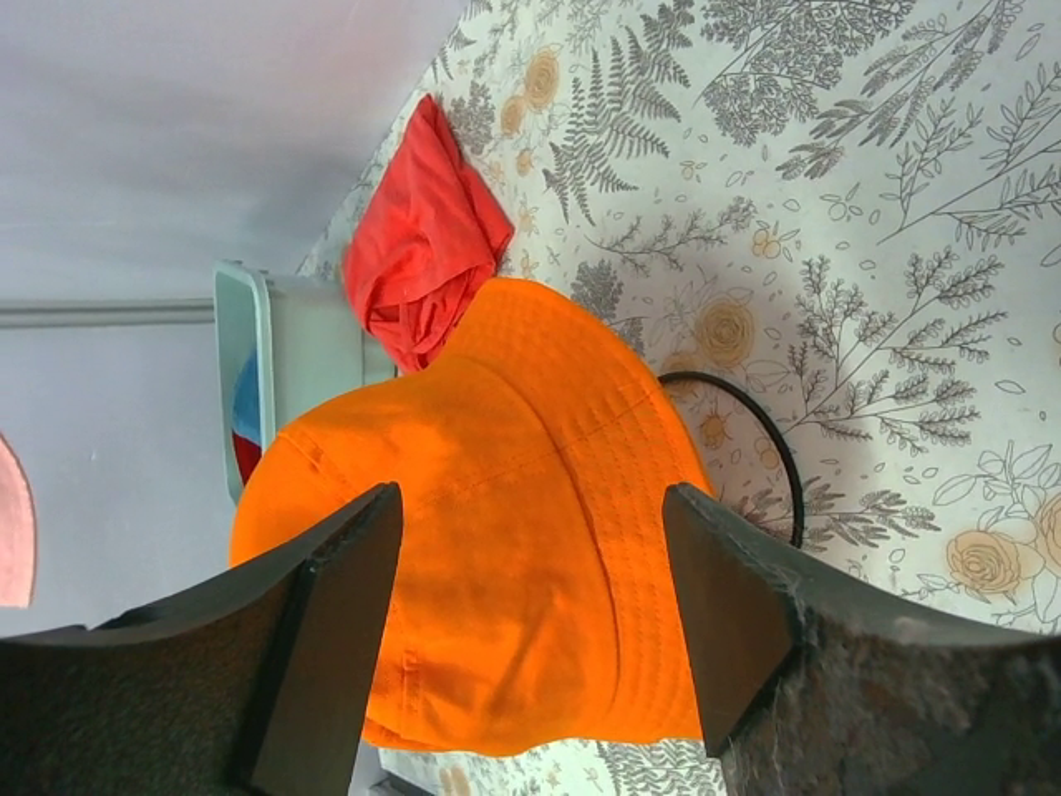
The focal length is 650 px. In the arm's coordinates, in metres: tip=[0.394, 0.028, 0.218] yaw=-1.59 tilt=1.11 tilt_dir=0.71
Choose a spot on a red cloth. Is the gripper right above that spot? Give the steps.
Red cloth: pixel (433, 236)
Where the gripper would land: (937, 407)
Error right in the picture ≈ -0.367 m
Error up in the picture ≈ 0.103 m
Picture right, in the arm's axes = (cos(yaw), sin(yaw)) = (cos(-1.59), sin(-1.59)) = (-0.019, -1.000)
Picture up, in the arm's axes = (-sin(yaw), cos(yaw)) = (1.000, -0.019)
Move = error right × picture right + error up × picture up = -0.367 × (-0.019, -1.000) + 0.103 × (1.000, -0.019) = (0.110, 0.365) m
Target = tip + move = (0.394, 0.028) + (0.110, 0.365) = (0.504, 0.393) m
Distance to move = √(0.110² + 0.365²) = 0.381 m
Lined up (within 0.02 m)? 0.381 ≥ 0.02, so no
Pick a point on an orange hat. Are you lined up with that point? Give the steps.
Orange hat: pixel (536, 448)
Where the gripper would land: (937, 407)
Error right in the picture ≈ -0.078 m
Error up in the picture ≈ -0.010 m
Picture right, in the arm's axes = (cos(yaw), sin(yaw)) = (cos(-1.59), sin(-1.59)) = (-0.019, -1.000)
Picture up, in the arm's axes = (-sin(yaw), cos(yaw)) = (1.000, -0.019)
Move = error right × picture right + error up × picture up = -0.078 × (-0.019, -1.000) + (-0.010) × (1.000, -0.019) = (-0.009, 0.078) m
Target = tip + move = (0.394, 0.028) + (-0.009, 0.078) = (0.385, 0.106) m
Distance to move = √((-0.009)² + 0.078²) = 0.079 m
Lined up (within 0.02 m)? 0.079 ≥ 0.02, so no
